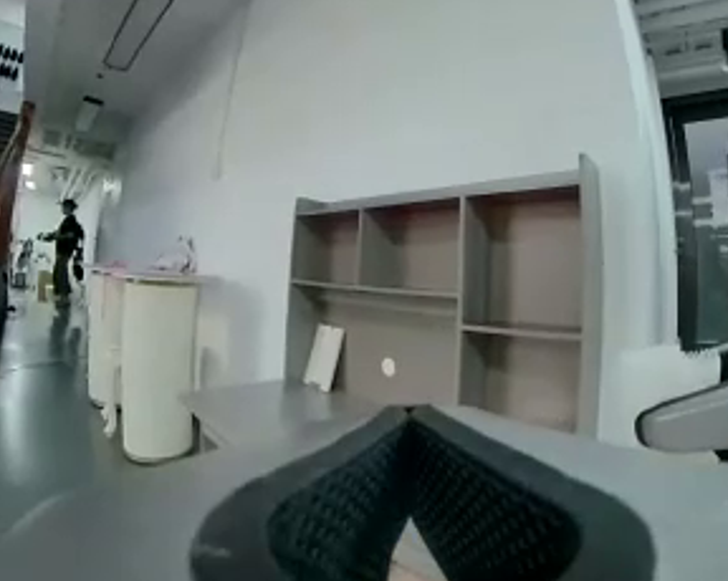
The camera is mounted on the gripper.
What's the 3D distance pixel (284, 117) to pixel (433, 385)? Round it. Approx. 1.3 m
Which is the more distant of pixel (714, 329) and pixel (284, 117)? Pixel (714, 329)
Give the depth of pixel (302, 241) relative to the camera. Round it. Approx. 1.2 m
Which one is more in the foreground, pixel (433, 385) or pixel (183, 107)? Pixel (433, 385)
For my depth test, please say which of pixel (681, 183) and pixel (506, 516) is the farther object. Pixel (681, 183)
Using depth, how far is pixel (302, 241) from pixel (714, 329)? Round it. Approx. 3.1 m
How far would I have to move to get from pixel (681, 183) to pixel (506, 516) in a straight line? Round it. Approx. 3.6 m
